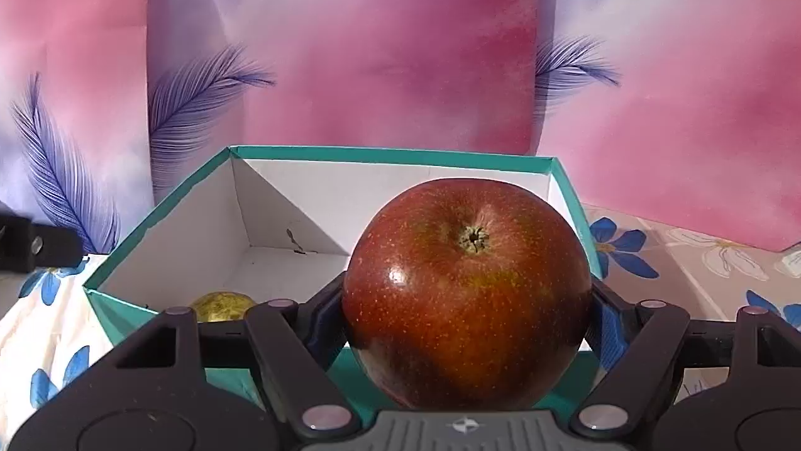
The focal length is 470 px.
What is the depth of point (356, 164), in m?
0.38
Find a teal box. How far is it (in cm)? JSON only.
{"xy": [145, 234], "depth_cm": 26.0}
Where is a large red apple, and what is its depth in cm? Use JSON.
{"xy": [467, 294], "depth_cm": 9.4}
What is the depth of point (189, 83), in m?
0.40
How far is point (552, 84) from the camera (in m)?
0.49
